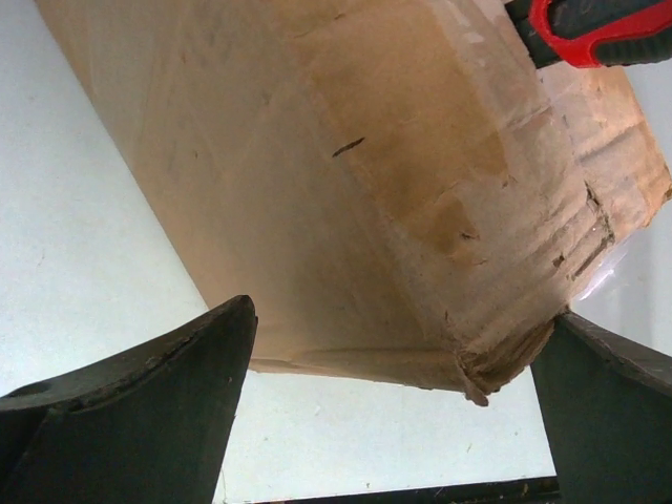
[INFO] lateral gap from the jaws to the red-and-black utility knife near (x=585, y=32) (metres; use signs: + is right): +0.050
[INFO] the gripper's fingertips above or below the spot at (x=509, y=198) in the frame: below
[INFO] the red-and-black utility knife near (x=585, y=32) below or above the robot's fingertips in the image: above
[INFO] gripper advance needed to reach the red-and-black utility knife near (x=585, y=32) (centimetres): 3.1
